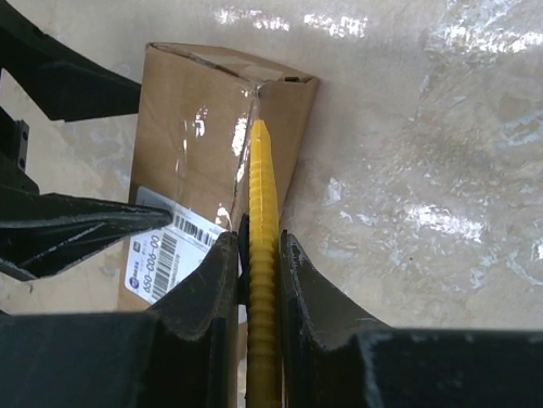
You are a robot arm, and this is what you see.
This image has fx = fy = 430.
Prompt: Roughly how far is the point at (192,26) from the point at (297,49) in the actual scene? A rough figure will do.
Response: 83mm

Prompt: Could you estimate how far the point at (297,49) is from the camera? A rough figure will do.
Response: 255mm

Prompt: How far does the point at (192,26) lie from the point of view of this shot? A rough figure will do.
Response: 288mm

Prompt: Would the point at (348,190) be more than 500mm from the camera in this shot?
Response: No

